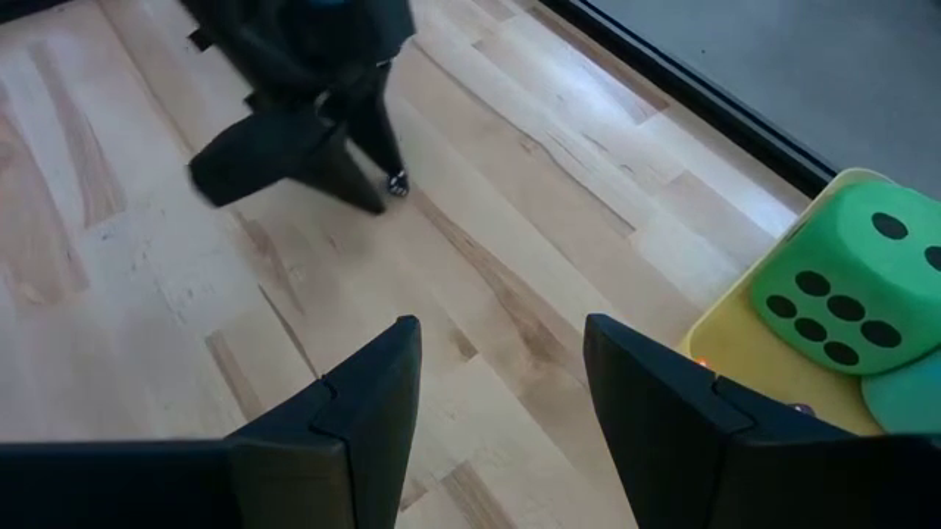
(1) side-to-side offset of the teal die at pixel (x=847, y=284) from fingertips
Solution: Right by 18 cm
(2) how much to nudge the hand left or right for the yellow tray at pixel (x=730, y=343)
Solution: Right by 15 cm
